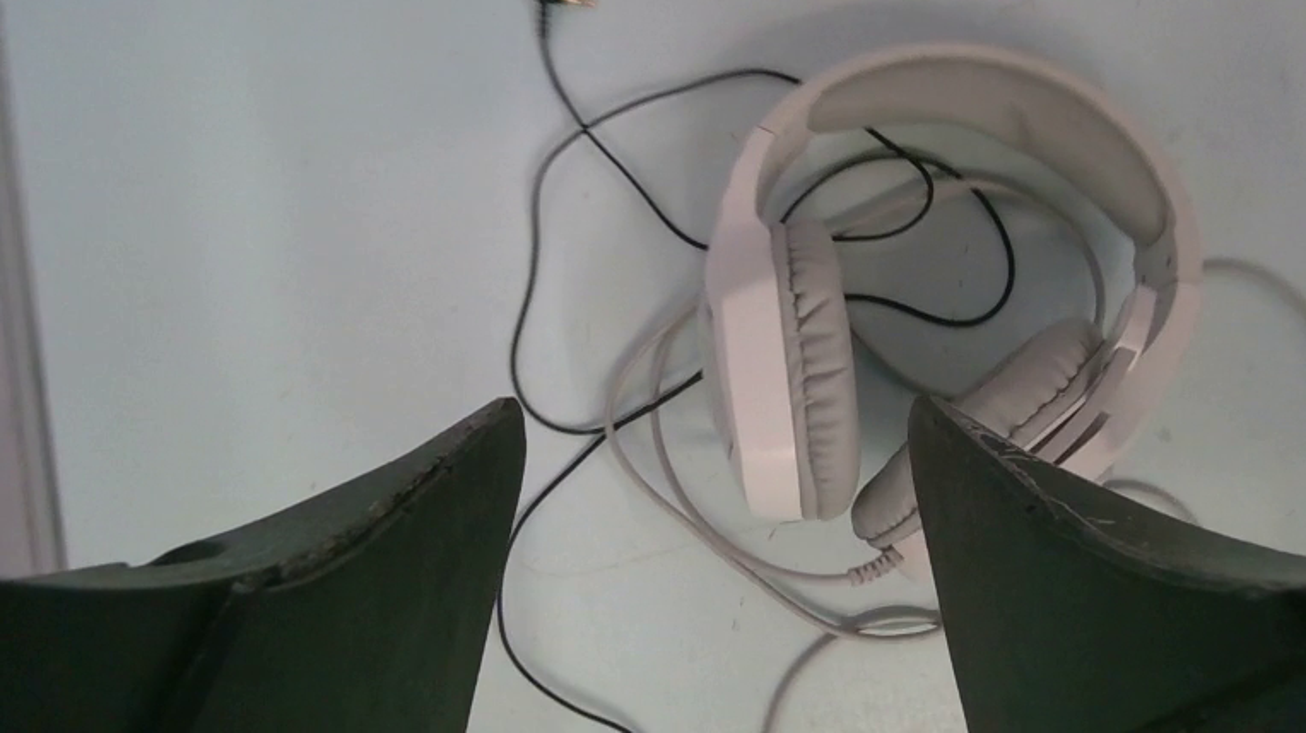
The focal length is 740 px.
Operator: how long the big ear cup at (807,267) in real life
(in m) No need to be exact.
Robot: 0.11 m
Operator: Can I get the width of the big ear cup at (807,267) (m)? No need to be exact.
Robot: 0.02 m
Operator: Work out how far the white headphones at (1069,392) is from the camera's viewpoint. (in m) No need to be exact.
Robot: 0.24 m
